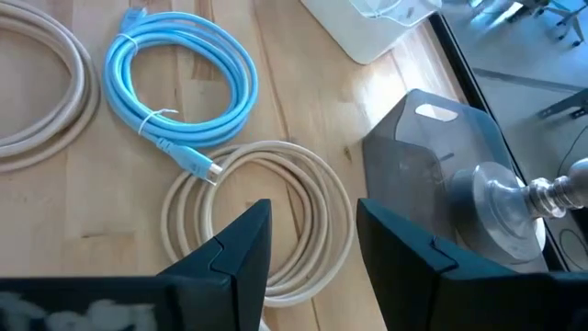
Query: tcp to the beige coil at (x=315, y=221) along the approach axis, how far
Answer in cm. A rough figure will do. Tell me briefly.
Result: 15 centimeters.
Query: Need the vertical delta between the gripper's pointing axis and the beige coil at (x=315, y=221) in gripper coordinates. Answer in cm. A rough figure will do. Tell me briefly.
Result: Go 10 centimeters down.
